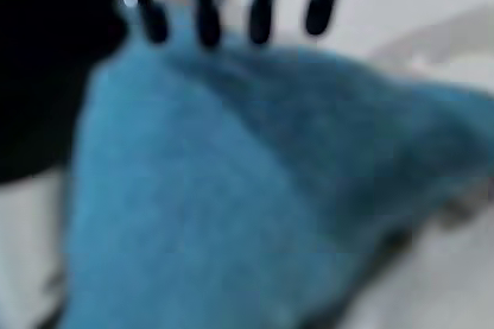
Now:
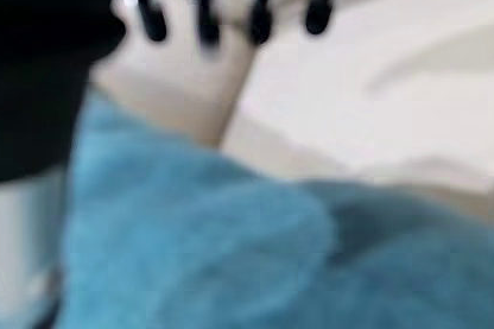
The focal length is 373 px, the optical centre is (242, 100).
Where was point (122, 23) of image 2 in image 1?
on the gripper
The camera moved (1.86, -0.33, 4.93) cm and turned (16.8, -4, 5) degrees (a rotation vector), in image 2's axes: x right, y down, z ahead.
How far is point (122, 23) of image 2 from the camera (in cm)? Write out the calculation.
Match in image 1: it moves with the camera, so can't triangulate
Depth ≈ 5.9 cm
